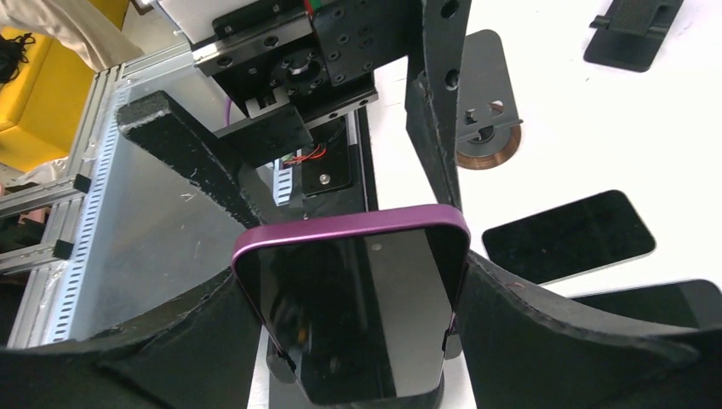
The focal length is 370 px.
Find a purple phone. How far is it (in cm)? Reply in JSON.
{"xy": [352, 279], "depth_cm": 10.6}
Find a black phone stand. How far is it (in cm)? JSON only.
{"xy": [635, 23], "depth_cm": 39.6}
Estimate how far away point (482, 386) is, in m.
0.092
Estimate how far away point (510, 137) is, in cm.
43.1
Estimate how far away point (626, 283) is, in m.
0.339
